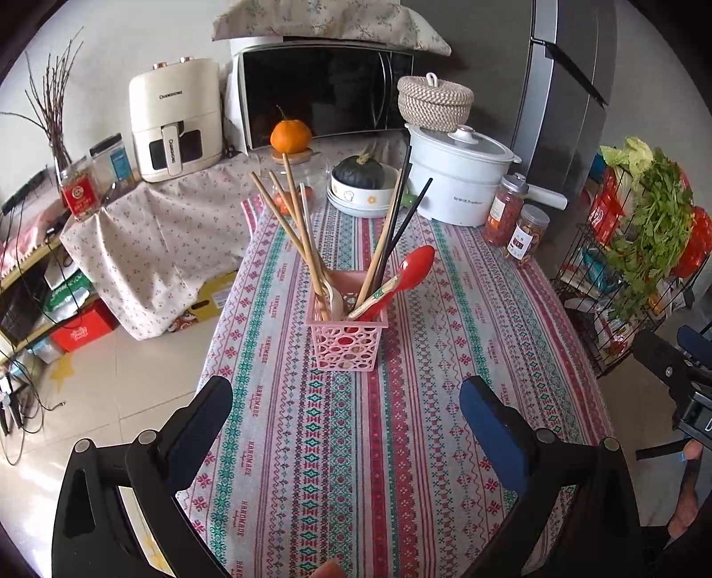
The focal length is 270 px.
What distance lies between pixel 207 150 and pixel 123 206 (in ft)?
0.828

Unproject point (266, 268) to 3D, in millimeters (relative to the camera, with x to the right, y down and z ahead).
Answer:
(-137, -54, 445)

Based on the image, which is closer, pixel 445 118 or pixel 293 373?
pixel 293 373

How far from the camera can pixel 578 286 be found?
0.493 m

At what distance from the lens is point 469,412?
95 mm

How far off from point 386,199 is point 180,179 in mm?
489

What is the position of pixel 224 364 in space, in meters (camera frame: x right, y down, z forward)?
(-0.161, 0.084, 0.325)

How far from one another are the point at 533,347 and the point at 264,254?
0.478 metres

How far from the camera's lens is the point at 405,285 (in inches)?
9.24

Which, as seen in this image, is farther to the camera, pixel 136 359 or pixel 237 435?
pixel 136 359

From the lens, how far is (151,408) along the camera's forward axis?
55.4 cm

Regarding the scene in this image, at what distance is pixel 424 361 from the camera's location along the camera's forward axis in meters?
0.340

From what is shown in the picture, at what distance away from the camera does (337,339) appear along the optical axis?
0.278 metres

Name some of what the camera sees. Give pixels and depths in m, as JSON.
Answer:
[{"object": "red spoon", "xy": [409, 271], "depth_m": 0.229}, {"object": "tabletop", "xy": [400, 444], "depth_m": 0.268}, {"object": "pink perforated caddy", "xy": [347, 329], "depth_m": 0.269}]

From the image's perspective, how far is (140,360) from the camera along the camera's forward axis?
2.094 ft

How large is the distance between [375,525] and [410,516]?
1.44 inches

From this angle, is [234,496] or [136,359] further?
[136,359]

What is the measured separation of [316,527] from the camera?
20.1 cm
